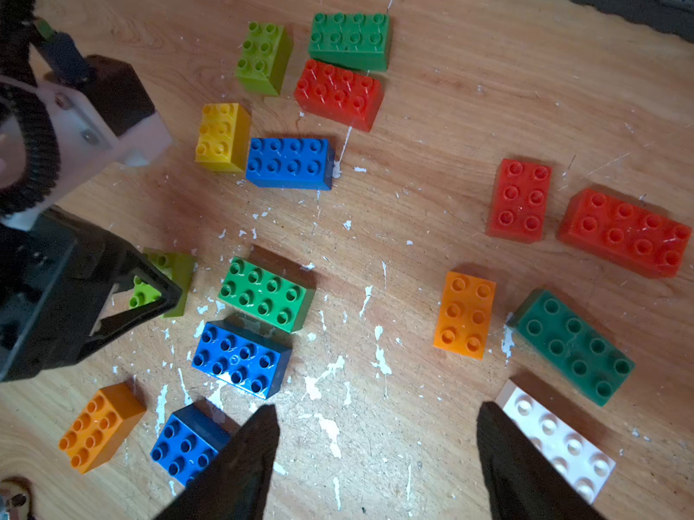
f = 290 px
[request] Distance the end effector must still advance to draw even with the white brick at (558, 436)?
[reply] About 4.8 cm along the axis.
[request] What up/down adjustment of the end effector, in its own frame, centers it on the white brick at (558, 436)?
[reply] You'd move 7.9 cm down.
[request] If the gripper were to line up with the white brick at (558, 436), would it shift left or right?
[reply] right
